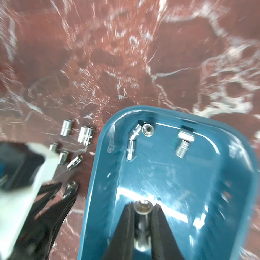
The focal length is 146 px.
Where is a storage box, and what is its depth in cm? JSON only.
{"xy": [173, 175], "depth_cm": 21.5}
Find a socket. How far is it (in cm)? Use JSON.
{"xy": [141, 234], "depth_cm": 7.8}
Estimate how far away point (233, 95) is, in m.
0.196
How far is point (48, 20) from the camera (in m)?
0.243
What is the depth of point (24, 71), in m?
0.258
